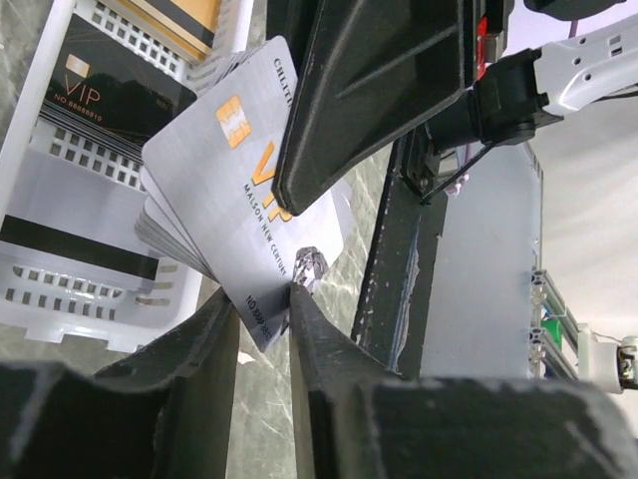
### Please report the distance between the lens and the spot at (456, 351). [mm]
Approx. 562 millimeters.

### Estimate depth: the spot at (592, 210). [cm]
Approx. 137.7 centimeters.

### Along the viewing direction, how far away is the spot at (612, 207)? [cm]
Approx. 134.9 centimeters.

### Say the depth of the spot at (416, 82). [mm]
Approx. 155 millimeters.

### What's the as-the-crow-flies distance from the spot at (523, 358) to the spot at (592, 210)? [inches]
Approx. 32.6 inches.

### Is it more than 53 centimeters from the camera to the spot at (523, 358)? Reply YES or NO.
YES.

